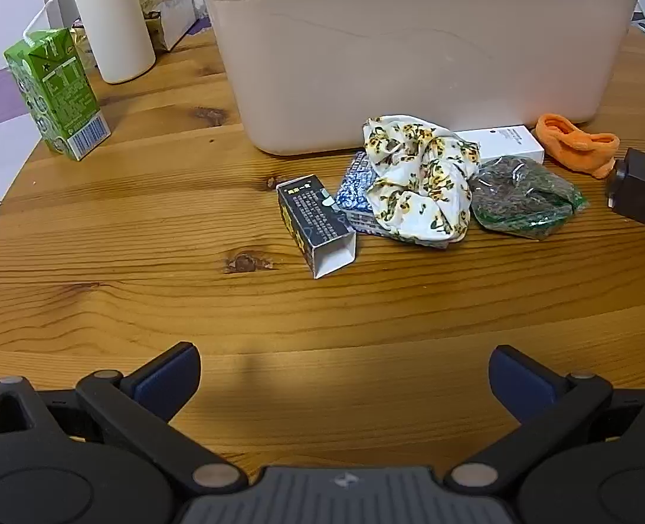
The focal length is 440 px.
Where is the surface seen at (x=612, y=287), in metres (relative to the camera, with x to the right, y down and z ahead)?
(0.155, 0.016, 0.199)

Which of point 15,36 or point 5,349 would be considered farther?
point 15,36

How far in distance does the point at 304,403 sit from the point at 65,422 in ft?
0.37

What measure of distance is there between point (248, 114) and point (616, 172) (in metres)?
0.23

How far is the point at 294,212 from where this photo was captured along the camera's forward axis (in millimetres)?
224

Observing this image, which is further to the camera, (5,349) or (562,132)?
(562,132)

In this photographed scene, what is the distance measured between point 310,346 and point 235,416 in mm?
48

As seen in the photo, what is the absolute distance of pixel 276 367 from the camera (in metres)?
0.20

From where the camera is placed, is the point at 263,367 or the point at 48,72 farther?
the point at 48,72

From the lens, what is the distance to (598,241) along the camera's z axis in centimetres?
21.9

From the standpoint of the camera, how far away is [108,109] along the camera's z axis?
0.38 metres

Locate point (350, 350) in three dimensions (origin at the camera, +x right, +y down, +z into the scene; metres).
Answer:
(0.013, 0.040, 0.199)

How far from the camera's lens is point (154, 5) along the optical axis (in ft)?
1.34

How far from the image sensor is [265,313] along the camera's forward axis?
216mm

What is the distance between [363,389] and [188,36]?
47.3 cm

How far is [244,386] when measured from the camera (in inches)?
7.56

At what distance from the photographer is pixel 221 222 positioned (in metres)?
0.26

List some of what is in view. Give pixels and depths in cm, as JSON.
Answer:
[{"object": "round wooden table", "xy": [121, 234], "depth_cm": 26.2}, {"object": "straw", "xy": [28, 30], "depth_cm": 24.1}]
